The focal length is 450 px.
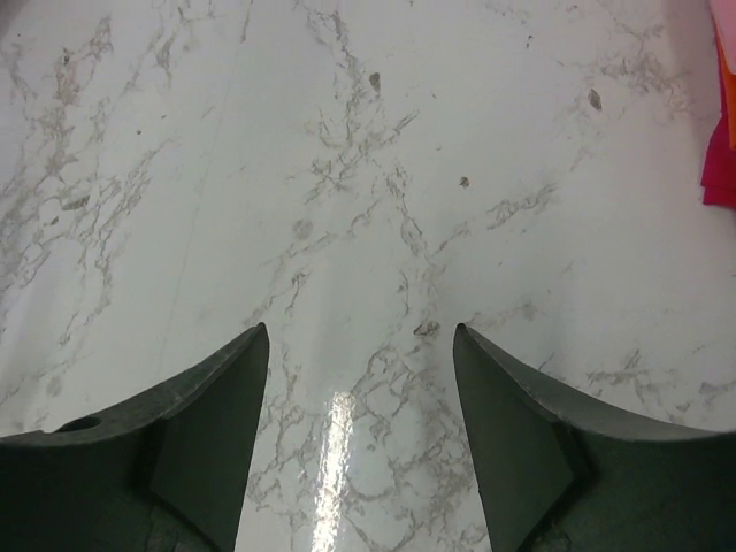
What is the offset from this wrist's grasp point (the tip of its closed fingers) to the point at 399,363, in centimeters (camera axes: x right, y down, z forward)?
(1.9, 2.3, 7.8)

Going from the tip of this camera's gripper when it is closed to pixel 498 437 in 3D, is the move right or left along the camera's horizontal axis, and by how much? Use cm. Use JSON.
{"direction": "right", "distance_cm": 3.2}

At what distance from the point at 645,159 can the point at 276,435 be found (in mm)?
234

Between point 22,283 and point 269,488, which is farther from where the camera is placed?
point 22,283

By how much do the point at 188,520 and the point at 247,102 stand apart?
11.31 inches

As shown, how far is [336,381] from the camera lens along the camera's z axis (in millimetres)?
234

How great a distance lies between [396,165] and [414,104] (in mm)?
42

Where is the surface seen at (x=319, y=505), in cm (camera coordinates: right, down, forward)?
(-2.3, 11.2, 21.9)

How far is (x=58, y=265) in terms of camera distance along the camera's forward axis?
1.057 ft

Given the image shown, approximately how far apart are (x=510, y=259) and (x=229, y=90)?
0.762 feet

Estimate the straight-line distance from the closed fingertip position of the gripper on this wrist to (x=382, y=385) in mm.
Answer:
85

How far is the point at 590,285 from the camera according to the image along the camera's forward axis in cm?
21.1

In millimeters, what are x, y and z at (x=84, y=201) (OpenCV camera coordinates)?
(-210, -56, 333)

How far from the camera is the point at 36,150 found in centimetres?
36.9

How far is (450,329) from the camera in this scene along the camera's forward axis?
224 mm

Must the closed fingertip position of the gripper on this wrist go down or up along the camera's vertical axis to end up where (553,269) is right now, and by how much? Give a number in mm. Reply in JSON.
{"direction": "up", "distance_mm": 24}

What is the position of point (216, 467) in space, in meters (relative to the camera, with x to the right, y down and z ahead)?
(-0.033, 0.042, 0.099)

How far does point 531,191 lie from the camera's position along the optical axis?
0.23 metres

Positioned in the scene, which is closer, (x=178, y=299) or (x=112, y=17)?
(x=178, y=299)

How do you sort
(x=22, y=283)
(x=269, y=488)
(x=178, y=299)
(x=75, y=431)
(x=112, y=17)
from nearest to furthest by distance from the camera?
1. (x=75, y=431)
2. (x=269, y=488)
3. (x=178, y=299)
4. (x=22, y=283)
5. (x=112, y=17)

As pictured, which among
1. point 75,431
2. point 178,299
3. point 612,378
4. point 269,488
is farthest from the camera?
point 178,299

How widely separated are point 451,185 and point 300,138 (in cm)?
10.5

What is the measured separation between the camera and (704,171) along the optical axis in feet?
0.68

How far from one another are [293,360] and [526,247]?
13.5 cm

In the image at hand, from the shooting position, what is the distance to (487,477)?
0.371 ft

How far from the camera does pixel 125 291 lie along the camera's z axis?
11.63 inches

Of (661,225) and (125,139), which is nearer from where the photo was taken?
(661,225)
